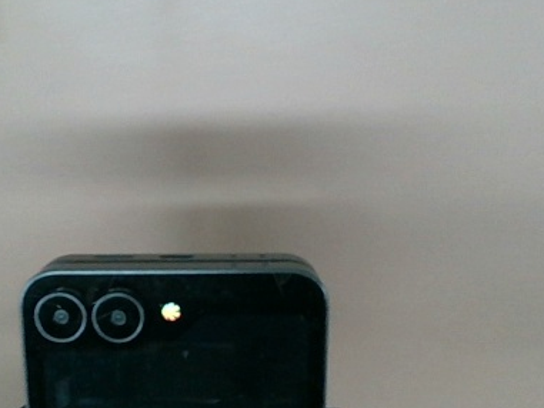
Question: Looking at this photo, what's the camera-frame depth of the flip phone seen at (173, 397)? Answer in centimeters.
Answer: Maybe 13.0 cm.

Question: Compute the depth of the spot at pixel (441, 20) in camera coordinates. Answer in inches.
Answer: About 11.1 in from the camera.

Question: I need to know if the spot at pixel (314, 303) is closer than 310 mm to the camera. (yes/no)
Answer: Yes.

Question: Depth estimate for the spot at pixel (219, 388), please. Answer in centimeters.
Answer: The spot at pixel (219, 388) sits about 13.1 cm away.

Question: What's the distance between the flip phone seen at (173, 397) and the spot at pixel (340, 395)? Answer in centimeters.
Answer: My estimate is 22.1 cm.

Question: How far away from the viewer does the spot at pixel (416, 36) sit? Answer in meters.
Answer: About 0.284 m.

